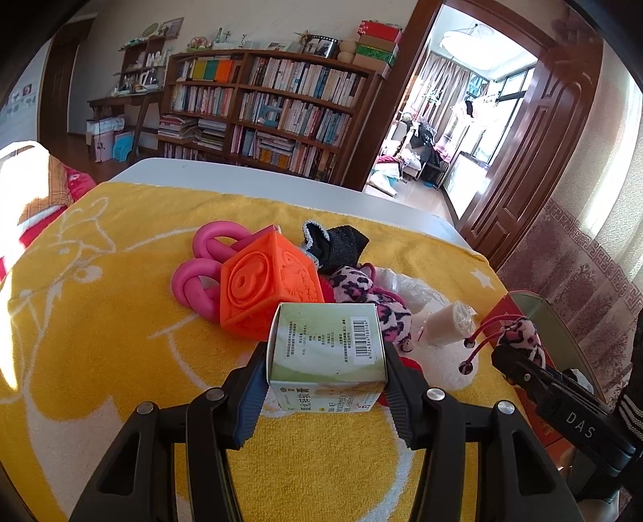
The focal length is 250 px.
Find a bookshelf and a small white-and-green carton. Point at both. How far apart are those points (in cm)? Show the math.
Bookshelf: at (277, 111), depth: about 123.4 cm
Small white-and-green carton: at (324, 363), depth: about 10.0 cm
Gap across the image: about 112.7 cm
Depth gap = 123.4 - 10.0 = 113.4 cm
Total distance = sqrt(gap across the image^2 + depth gap^2) = sqrt(112.7^2 + 113.4^2) = 159.9 cm
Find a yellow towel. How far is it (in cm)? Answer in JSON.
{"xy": [351, 466], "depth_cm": 12.7}
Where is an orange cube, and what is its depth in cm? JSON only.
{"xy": [271, 272], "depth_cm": 14.4}
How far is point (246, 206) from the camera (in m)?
0.329
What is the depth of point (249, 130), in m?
1.346
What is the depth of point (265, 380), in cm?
9.7
